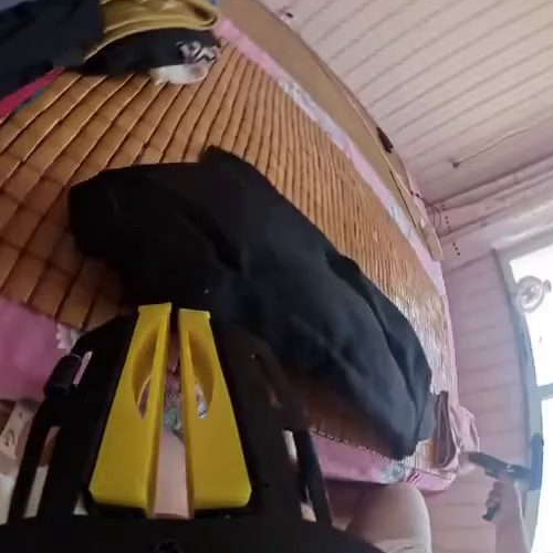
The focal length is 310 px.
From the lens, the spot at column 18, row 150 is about 0.24 metres away.
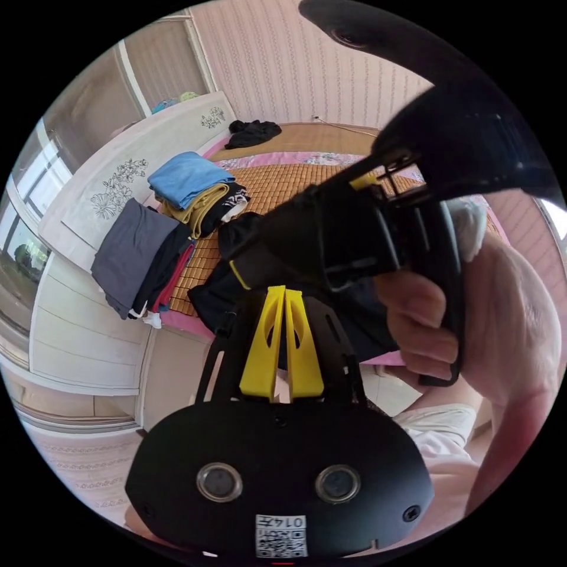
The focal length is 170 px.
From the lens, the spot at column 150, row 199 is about 0.78 metres away.
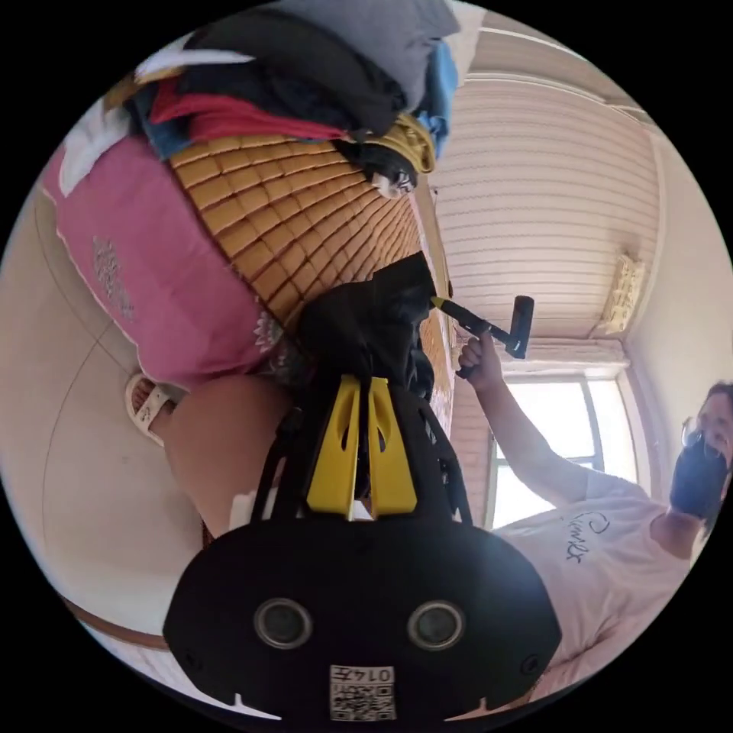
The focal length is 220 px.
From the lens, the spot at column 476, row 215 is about 1.60 metres away.
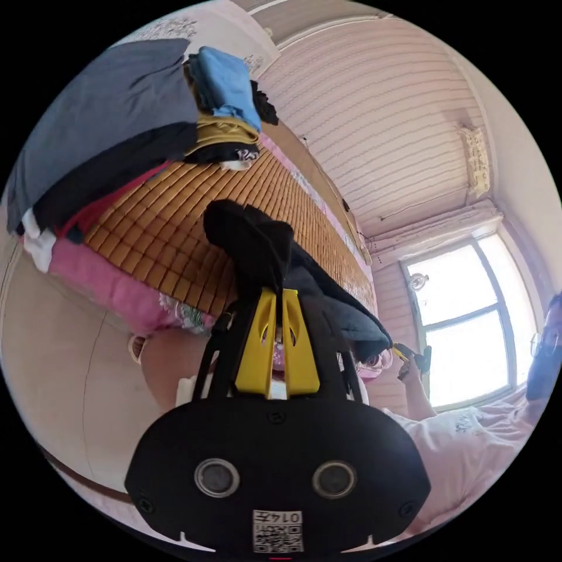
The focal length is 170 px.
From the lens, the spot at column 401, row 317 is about 1.88 metres away.
